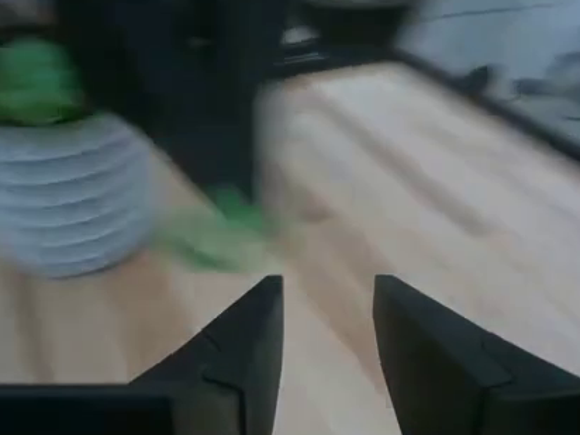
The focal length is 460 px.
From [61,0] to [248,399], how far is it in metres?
0.111

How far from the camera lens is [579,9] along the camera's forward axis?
328.5 centimetres

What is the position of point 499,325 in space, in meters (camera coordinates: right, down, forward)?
(0.161, 0.083, 0.353)

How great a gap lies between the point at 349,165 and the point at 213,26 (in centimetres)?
39.3

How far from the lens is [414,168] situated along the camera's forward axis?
515 millimetres

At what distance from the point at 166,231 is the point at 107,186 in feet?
0.295

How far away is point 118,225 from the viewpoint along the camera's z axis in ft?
1.125

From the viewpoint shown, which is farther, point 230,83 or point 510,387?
point 230,83

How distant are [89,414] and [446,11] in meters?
4.095

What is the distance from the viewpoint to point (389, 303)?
0.092 m

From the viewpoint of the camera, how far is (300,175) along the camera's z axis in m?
0.485

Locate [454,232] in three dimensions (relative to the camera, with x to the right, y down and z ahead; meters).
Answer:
(0.156, 0.015, 0.435)

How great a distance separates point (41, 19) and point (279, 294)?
0.109 meters

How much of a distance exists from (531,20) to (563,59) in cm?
39.7

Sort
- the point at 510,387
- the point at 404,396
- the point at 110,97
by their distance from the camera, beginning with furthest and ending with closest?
the point at 110,97, the point at 404,396, the point at 510,387

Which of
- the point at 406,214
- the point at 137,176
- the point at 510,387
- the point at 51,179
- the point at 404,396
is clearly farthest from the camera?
the point at 406,214

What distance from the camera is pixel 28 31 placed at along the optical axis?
0.137 meters

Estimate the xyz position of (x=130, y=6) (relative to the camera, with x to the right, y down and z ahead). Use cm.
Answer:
(-4.1, -5.5, 11.7)

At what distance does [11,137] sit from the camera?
0.894 feet

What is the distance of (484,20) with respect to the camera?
136.72 inches

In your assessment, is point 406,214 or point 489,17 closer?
point 406,214

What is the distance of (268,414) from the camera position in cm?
8.2
